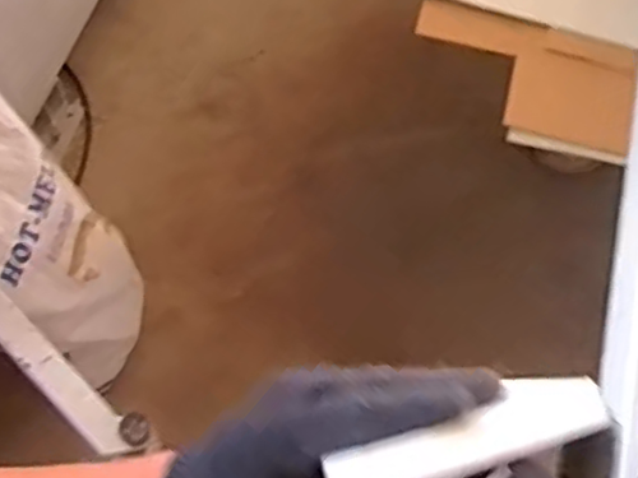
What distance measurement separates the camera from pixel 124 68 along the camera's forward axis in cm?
209.2

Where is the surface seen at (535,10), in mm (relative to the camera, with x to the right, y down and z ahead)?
(446, -474, 1756)

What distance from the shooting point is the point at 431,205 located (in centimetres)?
189.4

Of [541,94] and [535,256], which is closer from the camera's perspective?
[541,94]

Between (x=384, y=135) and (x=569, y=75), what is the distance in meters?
0.436

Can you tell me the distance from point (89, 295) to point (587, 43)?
1.079 metres

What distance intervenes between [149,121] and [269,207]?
0.387 metres

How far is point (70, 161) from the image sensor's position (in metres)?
1.947

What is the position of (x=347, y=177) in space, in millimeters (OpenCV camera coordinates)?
(64, -140, 1914)

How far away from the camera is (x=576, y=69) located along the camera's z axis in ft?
5.430

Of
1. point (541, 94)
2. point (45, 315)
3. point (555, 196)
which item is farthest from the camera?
point (555, 196)

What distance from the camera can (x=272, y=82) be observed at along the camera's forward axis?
2038 mm

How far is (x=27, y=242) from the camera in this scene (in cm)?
139.4

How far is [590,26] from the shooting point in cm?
172.1

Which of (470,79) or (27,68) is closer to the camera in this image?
(27,68)

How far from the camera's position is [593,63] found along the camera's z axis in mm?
1644

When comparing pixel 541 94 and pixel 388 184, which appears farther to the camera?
pixel 388 184

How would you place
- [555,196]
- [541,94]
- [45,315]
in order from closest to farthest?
[45,315], [541,94], [555,196]

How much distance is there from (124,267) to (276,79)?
0.684 metres

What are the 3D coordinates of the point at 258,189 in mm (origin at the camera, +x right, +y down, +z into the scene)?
(-141, -115, 1918)

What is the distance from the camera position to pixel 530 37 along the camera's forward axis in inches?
67.31

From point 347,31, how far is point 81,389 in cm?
131.2

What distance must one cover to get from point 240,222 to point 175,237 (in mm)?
151
